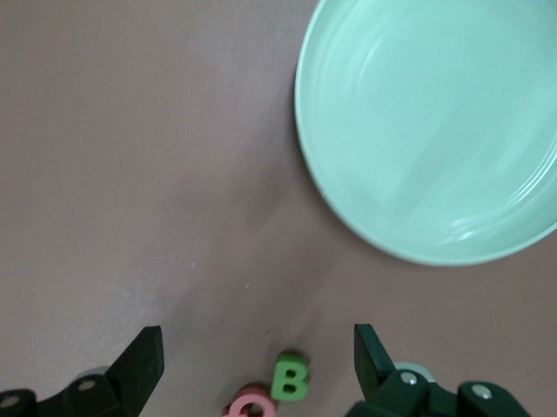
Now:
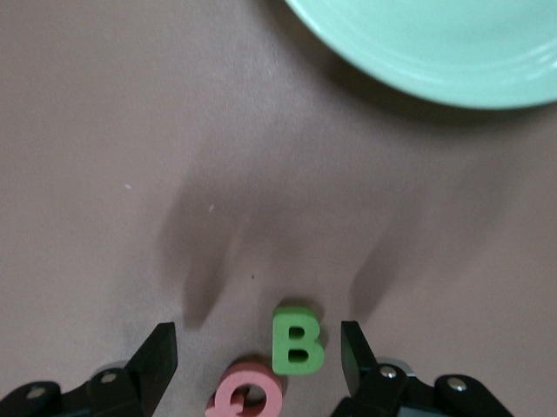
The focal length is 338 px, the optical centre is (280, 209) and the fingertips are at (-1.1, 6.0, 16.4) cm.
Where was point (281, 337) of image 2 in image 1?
[280, 375]
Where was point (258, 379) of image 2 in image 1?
[260, 400]
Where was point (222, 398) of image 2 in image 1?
[234, 409]
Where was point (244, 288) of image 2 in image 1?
[259, 339]
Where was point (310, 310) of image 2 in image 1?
[302, 360]
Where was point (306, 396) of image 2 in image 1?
[290, 415]
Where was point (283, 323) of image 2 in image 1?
[283, 366]
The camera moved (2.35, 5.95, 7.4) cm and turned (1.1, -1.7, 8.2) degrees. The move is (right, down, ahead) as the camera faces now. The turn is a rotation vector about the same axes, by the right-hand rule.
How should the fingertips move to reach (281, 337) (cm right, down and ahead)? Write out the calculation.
Match in image 1: (280, 375)
Lens distortion: small
With the camera's turn undone = (280, 375) rotated by (-1.1, 1.7, -8.2) degrees = (314, 381)
Disparity in y = 381 − 337 = 44 px
Pixels from centre = 381 − 209 = 172 px
Depth = (focal length × move down − pixels from centre × move ahead) / disparity = (338 × 5.95 − 172 × 7.4) / 44 = (2011.1 − 1272.8) / 44 = 738.3 / 44 = 16.8 cm
Right of the camera = (x − centre x) × depth / focal length = (281 − 280) × 16.8 / 338 = 0.0 cm
Down from the camera = (y − centre y) × depth / focal length = (337 − 209) × 16.8 / 338 = 6.4 cm
Offset = (right, down, depth) − fingertips = (0.0, 6.4, 16.8) − (-1.1, 6.0, 16.4) = (1.1, 0.4, 0.4) cm
Is that point where the fingertips would close? yes
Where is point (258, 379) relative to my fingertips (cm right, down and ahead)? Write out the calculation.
Match in image 1: (260, 400)
Lens distortion: small
With the camera's turn undone = (260, 400) rotated by (-1.1, 1.7, -8.2) degrees = (298, 409)
Disparity in x = 298 − 258 = 40 px
Pixels from centre = 298 − 280 = 18 px
Depth = (focal length × move right − pixels from centre × move ahead) / disparity = (338 × 2.35 − 18 × 7.4) / 40 = (794.3 − 133.2) / 40 = 661.1 / 40 = 16.5 cm
Right of the camera = (x − centre x) × depth / focal length = (258 − 280) × 16.5 / 338 = -1.1 cm
Down from the camera = (y − centre y) × depth / focal length = (379 − 209) × 16.5 / 338 = 8.3 cm
Offset = (right, down, depth) − fingertips = (-1.1, 8.3, 16.5) − (-1.1, 6.0, 16.4) = (0.0, 2.3, 0.1) cm
Is that point where the fingertips would close? no
